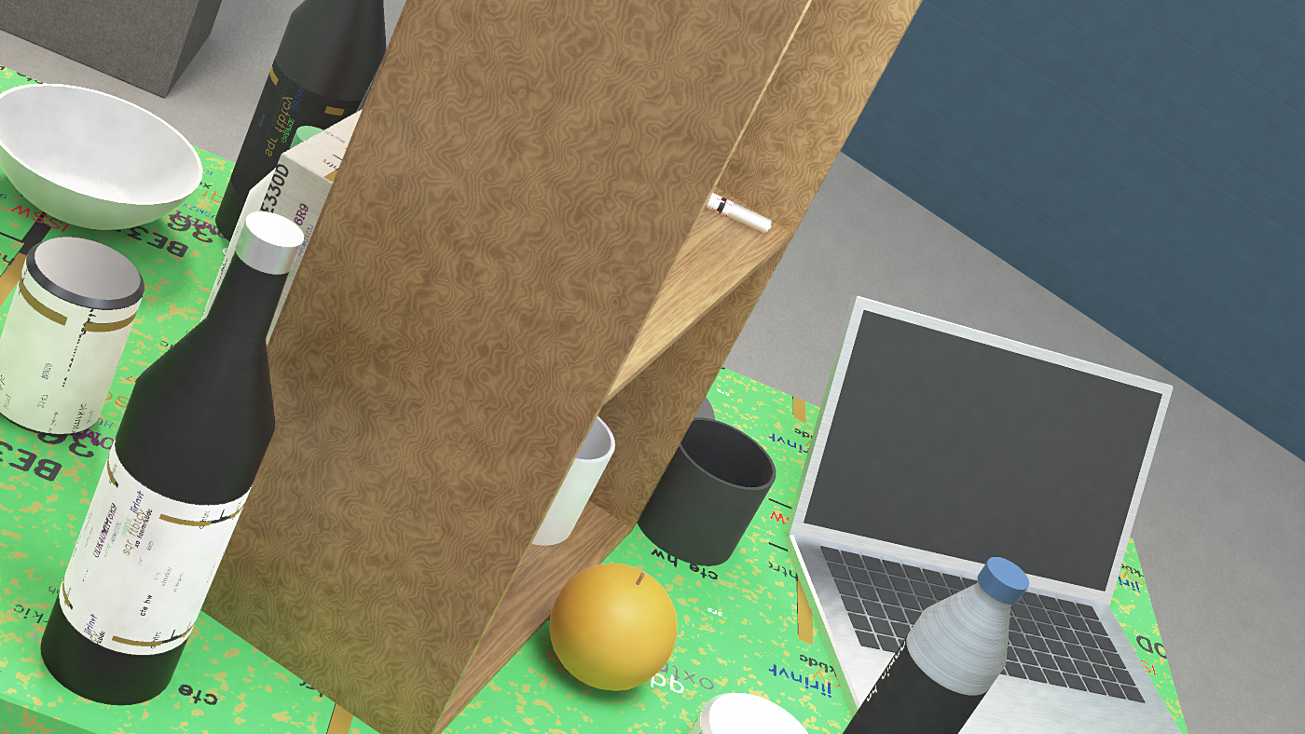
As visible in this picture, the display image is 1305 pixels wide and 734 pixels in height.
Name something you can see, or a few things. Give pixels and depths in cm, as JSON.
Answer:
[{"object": "battery", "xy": [739, 213], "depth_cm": 127.9}, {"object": "bowl", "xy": [93, 156], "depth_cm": 152.6}]

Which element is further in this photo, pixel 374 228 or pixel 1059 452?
pixel 1059 452

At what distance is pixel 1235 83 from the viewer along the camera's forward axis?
14.145ft

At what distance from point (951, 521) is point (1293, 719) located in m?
2.176

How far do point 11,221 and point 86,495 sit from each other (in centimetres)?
30.3

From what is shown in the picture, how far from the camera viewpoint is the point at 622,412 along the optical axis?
4.610 ft

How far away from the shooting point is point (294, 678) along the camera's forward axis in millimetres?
1166

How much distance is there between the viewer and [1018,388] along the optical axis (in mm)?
1572

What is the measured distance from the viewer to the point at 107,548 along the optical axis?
1.037 m

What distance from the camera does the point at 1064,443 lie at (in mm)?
1596

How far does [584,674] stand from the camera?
125.0cm

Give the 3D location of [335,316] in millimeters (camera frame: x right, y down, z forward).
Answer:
(-174, -28, 1071)

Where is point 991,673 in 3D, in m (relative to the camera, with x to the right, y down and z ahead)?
(0.215, 0.195, 1.240)

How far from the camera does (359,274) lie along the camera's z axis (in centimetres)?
105.5

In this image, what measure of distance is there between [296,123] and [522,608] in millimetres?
427

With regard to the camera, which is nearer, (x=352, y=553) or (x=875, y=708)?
(x=352, y=553)

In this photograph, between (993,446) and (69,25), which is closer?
(993,446)

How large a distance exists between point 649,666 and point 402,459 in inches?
10.03
